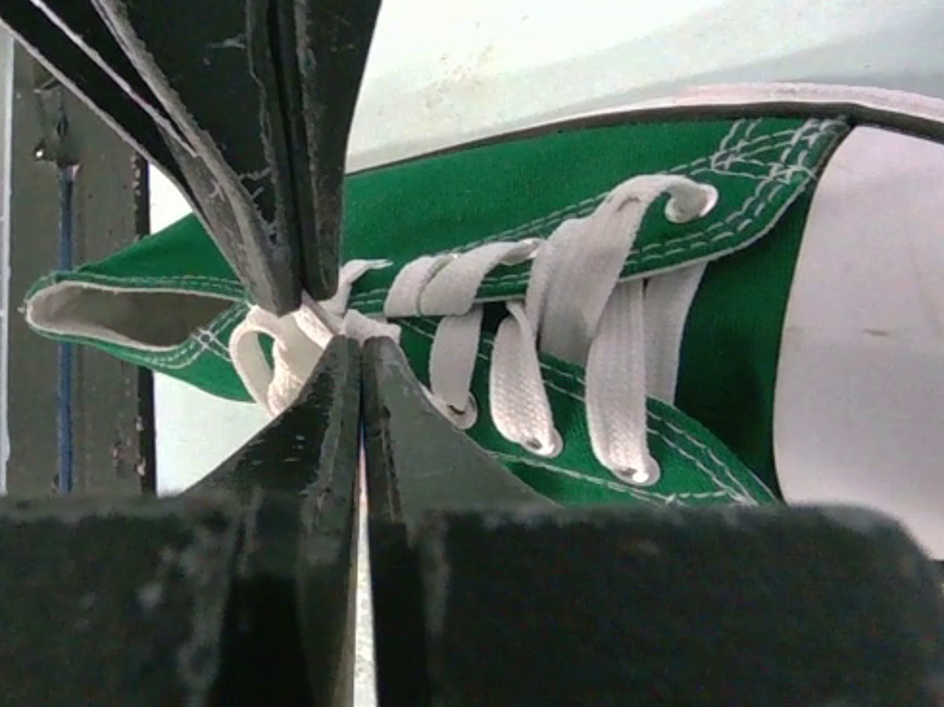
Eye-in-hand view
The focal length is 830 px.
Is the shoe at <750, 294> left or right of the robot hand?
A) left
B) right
B)
